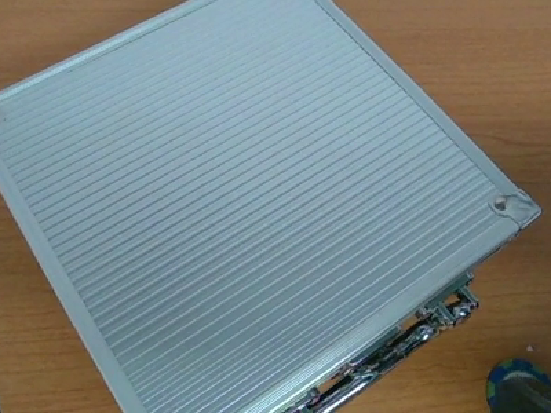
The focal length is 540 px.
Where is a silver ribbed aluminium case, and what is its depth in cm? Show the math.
Location: (238, 194)
Edge pixels: (61, 301), (425, 94)
Span in the image = √((425 - 61)² + (301 - 94)²) = 419 px
Physical span ≈ 19.8 cm
Depth = focal length × physical span / span in the image = 540 × 19.8 / 419 = 25.5 cm
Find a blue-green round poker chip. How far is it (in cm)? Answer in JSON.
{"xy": [514, 366], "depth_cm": 30.7}
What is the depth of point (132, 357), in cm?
21.5
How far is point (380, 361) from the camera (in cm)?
23.4
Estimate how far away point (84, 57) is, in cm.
27.4
